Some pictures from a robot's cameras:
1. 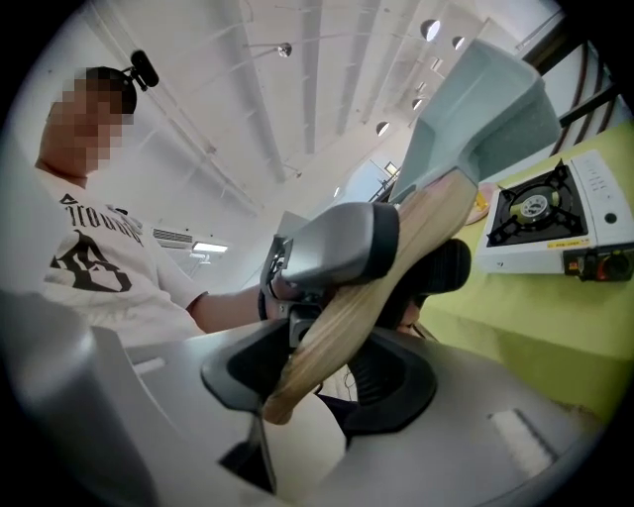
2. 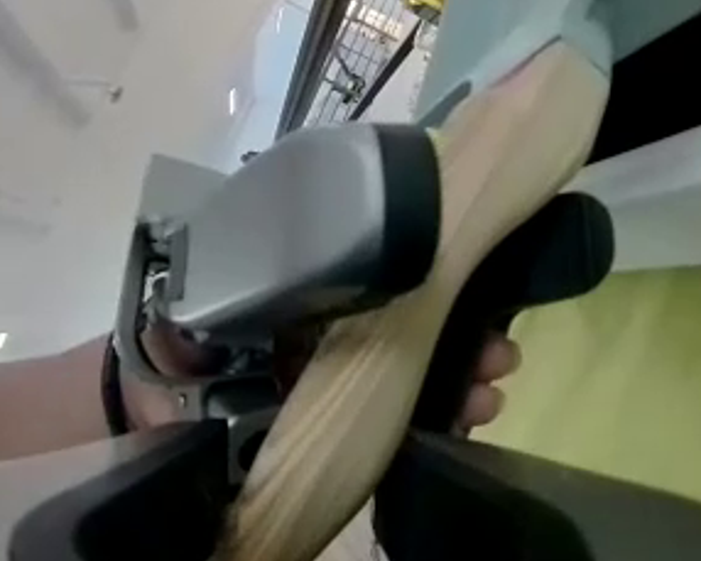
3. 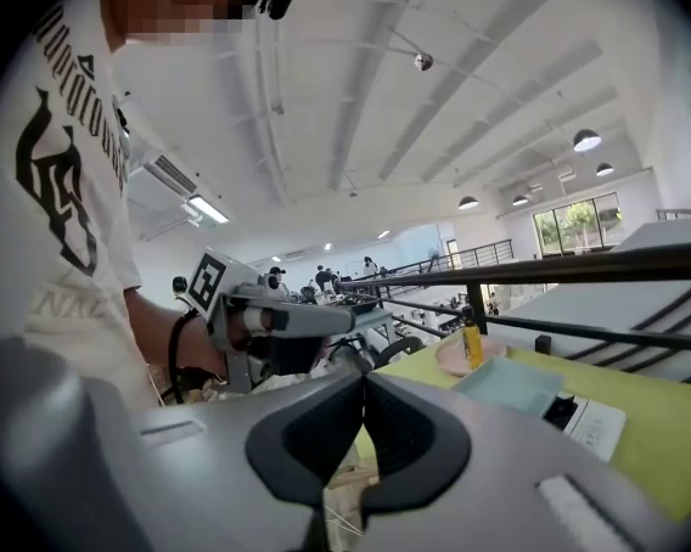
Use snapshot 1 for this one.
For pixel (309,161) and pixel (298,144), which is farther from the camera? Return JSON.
{"result": "pixel (309,161)"}
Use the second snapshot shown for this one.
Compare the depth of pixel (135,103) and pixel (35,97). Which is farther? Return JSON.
{"result": "pixel (135,103)"}
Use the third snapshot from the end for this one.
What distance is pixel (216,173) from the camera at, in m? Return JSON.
{"result_m": 2.28}
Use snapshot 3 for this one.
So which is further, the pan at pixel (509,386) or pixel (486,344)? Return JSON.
{"result": "pixel (486,344)"}
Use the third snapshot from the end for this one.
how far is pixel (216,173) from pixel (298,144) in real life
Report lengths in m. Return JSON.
{"result_m": 2.87}
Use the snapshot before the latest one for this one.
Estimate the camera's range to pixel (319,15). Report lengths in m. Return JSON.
{"result_m": 0.72}
